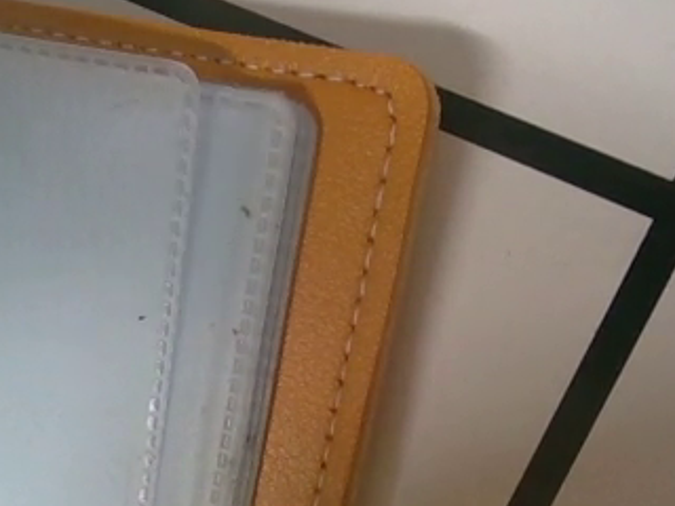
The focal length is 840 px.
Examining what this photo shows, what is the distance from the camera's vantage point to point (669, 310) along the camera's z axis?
0.081 m

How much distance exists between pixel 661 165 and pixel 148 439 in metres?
0.058

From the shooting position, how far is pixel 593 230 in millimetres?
83

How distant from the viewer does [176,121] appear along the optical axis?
8.6cm

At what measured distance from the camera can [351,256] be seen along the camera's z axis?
83 millimetres

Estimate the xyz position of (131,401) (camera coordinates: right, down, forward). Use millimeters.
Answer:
(-22, 16, 87)

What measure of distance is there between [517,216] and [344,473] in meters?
0.032

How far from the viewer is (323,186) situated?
8.4cm

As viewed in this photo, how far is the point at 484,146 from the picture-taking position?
8.7 cm

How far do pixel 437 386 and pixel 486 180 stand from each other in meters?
0.022

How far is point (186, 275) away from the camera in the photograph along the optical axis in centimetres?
8.5

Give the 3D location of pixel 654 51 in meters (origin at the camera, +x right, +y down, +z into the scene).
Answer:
(0.030, -0.019, 0.082)

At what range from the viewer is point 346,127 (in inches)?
3.30

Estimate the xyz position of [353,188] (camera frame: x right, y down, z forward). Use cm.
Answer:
(0.2, -0.6, 8.3)

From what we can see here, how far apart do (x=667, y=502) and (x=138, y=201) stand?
61 millimetres

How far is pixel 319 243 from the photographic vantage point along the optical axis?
0.275ft
